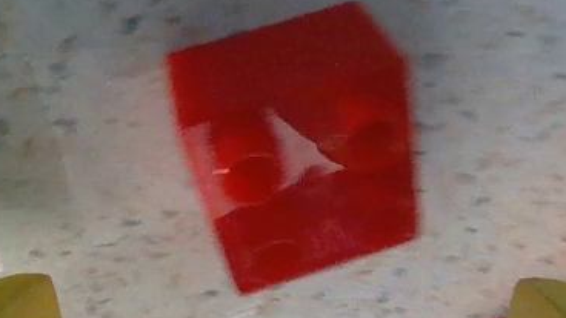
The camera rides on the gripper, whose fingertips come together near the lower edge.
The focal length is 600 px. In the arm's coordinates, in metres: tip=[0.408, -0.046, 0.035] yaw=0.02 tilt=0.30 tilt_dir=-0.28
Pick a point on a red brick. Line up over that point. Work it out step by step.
Red brick: at (289, 165)
Spot straight below the gripper: (249, 212)
Error right in the image ~ 0.001 m
Error up in the image ~ 0.028 m
Image right, in the arm's axes = (cos(yaw), sin(yaw)) = (cos(0.02), sin(0.02)) = (1.000, 0.020)
Image up, in the arm's axes = (-sin(yaw), cos(yaw)) = (-0.020, 1.000)
Move = error right * image right + error up * image up = 0.001 * (1.000, 0.020) + 0.028 * (-0.020, 1.000) = (0.000, 0.028) m
Target = tip + move = (0.408, -0.046) + (0.000, 0.028) = (0.408, -0.018) m
Length of the move = sqrt(0.000**2 + 0.028**2) = 0.028 m
Lined up before the move (within 0.02 m)? 0.028 >= 0.02, so no
